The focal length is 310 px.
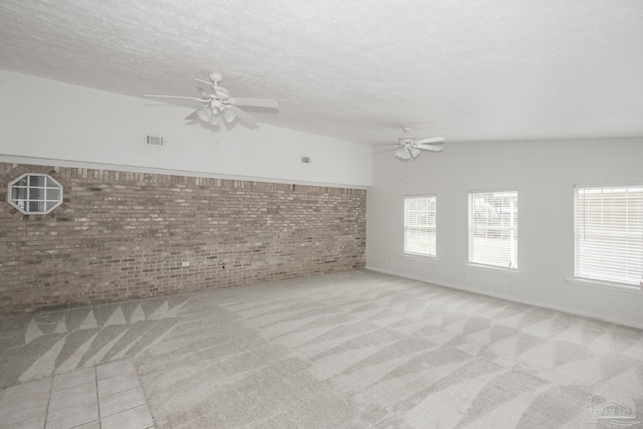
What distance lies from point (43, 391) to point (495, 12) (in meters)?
4.72

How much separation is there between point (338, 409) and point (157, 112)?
5.28 meters

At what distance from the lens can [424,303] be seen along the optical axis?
5.40 meters

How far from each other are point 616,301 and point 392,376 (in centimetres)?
395

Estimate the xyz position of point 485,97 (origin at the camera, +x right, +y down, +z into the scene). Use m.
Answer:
(1.94, -1.37, 3.68)

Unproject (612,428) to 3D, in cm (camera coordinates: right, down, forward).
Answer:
(218, 160, 234)

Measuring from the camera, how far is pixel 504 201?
231 inches

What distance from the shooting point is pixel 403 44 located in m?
2.72

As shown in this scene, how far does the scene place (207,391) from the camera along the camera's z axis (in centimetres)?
275

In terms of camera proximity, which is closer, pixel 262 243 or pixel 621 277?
pixel 621 277

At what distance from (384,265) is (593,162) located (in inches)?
186

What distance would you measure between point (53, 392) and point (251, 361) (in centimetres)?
169

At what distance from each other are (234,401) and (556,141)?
5987 mm

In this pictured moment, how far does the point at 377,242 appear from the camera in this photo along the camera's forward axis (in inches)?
328

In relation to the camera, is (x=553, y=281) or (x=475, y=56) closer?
(x=475, y=56)

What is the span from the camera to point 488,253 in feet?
20.0

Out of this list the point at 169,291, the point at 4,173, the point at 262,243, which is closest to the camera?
the point at 4,173

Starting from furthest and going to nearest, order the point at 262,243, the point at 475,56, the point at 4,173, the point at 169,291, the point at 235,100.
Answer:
the point at 262,243, the point at 169,291, the point at 4,173, the point at 235,100, the point at 475,56

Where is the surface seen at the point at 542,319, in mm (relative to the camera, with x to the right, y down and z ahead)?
(3299, 1578, 4668)

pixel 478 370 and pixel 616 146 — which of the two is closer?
pixel 478 370

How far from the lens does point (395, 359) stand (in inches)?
133

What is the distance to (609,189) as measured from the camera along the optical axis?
4.70 meters

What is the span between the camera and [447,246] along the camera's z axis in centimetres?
670
